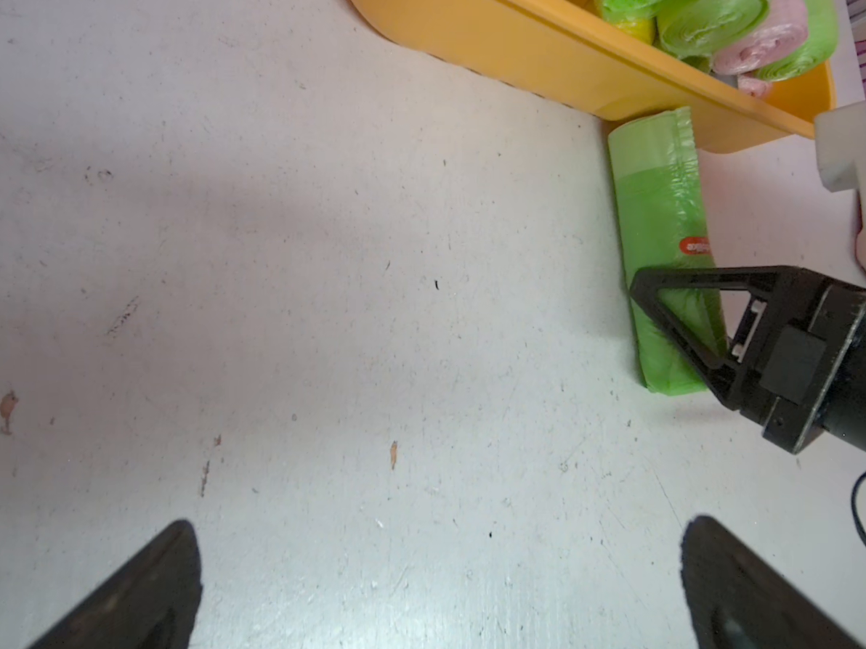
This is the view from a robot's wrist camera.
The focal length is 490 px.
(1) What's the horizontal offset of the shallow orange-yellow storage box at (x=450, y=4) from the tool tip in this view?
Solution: 0.006 meters to the right
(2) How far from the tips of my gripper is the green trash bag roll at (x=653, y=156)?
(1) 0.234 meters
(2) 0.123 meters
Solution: 1
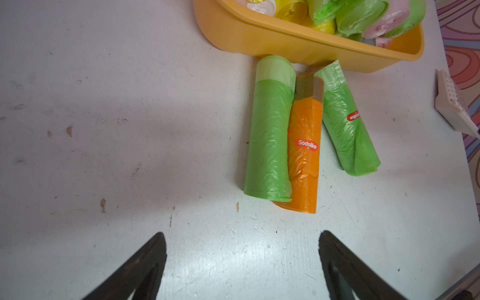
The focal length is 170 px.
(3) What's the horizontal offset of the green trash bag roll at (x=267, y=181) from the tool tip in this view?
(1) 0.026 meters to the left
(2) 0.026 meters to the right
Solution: 2
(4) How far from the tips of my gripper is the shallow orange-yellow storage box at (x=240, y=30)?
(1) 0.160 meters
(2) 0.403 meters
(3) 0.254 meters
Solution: 1
